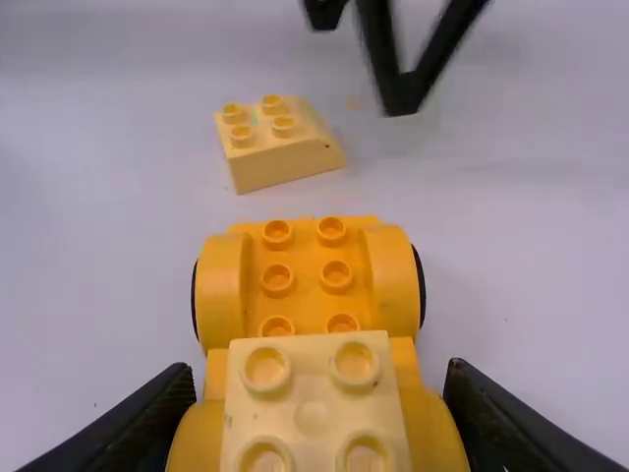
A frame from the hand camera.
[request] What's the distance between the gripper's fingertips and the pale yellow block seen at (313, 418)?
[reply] 28 millimetres
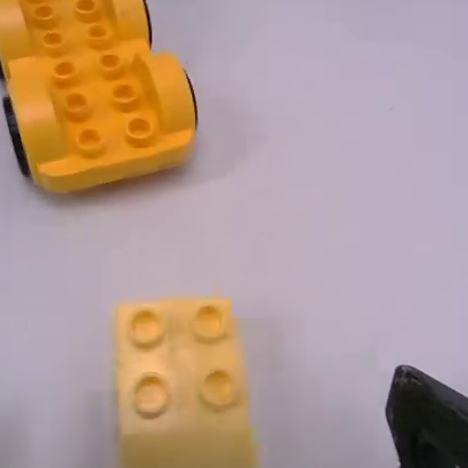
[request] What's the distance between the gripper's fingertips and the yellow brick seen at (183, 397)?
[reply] 9 millimetres
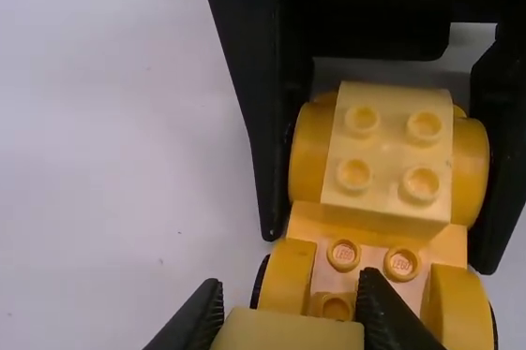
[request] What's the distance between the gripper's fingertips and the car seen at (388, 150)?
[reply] 48 millimetres
